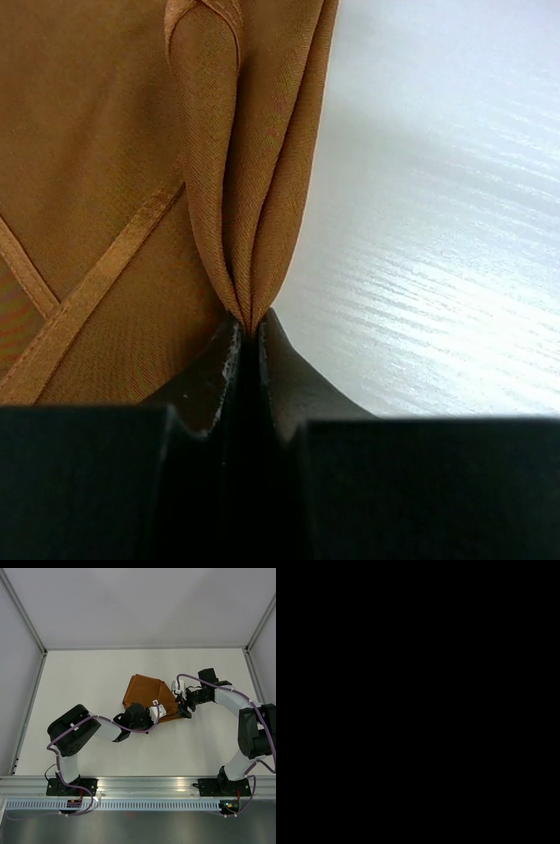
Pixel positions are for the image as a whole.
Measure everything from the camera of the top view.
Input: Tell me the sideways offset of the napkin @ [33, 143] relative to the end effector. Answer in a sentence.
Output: Compared with the fingertips, the napkin @ [33, 143] sits off to the side by 7.7 centimeters left.
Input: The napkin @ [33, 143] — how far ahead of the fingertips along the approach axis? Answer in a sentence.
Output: The napkin @ [33, 143] lies ahead of the gripper tips, along the gripper axis, by 6.3 centimeters.
